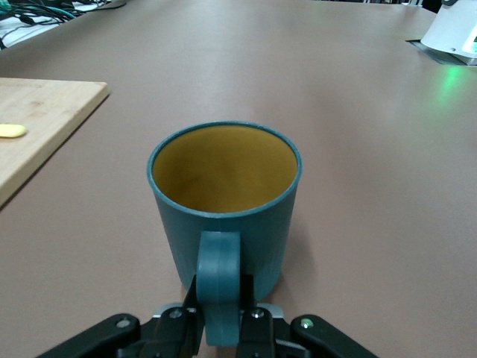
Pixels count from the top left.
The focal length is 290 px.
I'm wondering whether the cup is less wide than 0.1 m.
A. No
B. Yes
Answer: B.
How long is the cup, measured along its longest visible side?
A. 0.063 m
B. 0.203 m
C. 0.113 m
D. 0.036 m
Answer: C.
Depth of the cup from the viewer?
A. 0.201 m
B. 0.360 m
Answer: A.
